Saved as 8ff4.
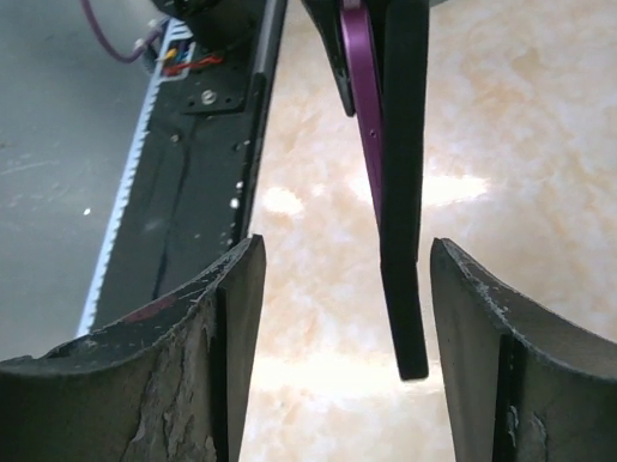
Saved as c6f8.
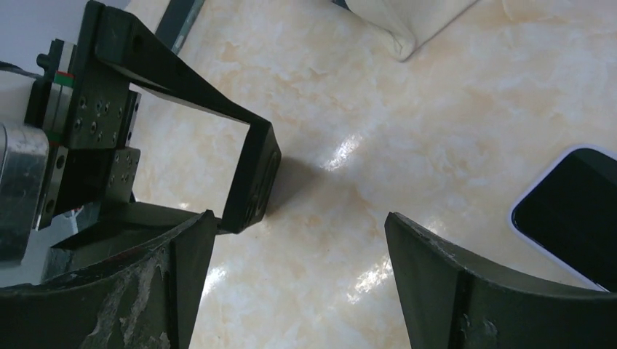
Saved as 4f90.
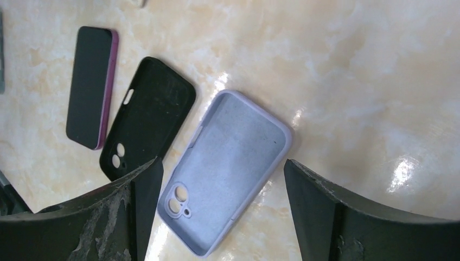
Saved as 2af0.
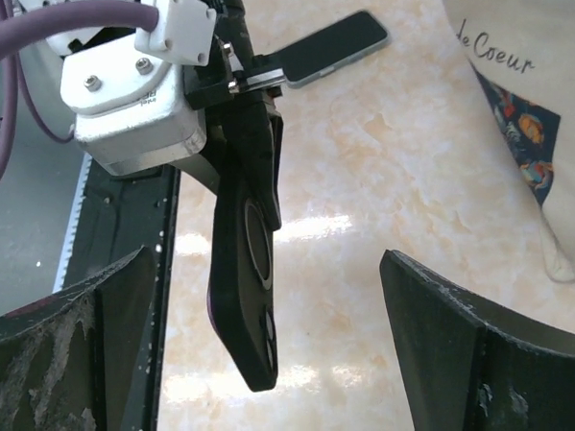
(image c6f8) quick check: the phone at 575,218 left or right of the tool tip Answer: right
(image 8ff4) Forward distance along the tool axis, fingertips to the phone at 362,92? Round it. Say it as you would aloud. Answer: three centimetres
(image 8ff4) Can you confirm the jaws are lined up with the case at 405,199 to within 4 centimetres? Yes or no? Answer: yes
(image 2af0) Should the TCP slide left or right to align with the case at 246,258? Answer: left
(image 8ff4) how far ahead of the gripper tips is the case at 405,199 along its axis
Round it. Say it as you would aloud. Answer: two centimetres
